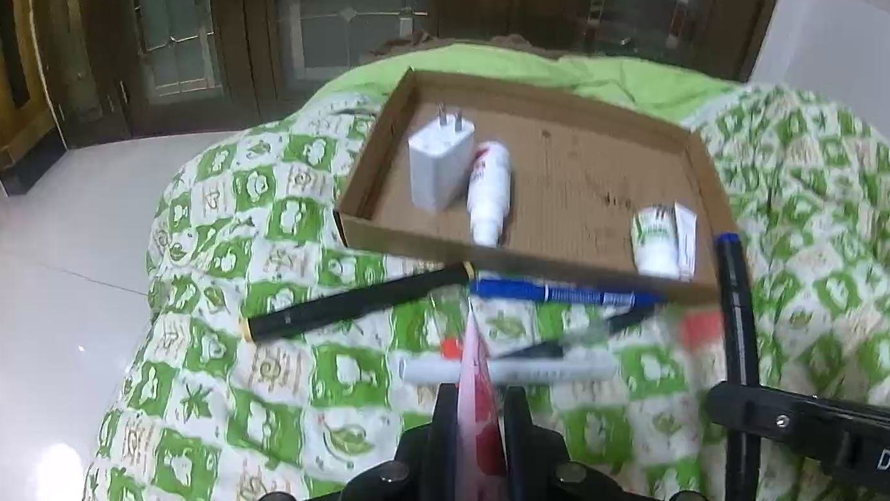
<question>From which side should air be blown at the small white bottle seen at (x=656, y=239) to move it toward the photo's middle, right or left?</question>
<answer>Right.</answer>
<question>If a depth cutoff kept only the closer of the pink rose-print tube seen at (x=483, y=475) and the blue pen seen at (x=569, y=294), would the pink rose-print tube seen at (x=483, y=475) be cut out?</question>
<answer>No.</answer>
<question>If the gripper is at the image centre, which way, left or right, must it move in the image to reach the small tube seen at (x=687, y=236)?</question>
<answer>Right.</answer>
<question>To avoid crossing, the arm entering from the image's left edge should take which object, the black pen seen at (x=575, y=335) or the white charger seen at (x=438, y=160)?</question>
<answer>The white charger.</answer>
<question>A person stands across from the camera looking straight at it. To that person, is the white spray bottle seen at (x=489, y=192) on the left or right side of the black marker seen at (x=352, y=303)?</question>
<answer>Left.</answer>
<question>A gripper starting at the camera moves straight at a fixed speed. Which of the pink rose-print tube seen at (x=483, y=475) or the white spray bottle seen at (x=489, y=192) takes more time to reach?</question>
<answer>The white spray bottle.</answer>
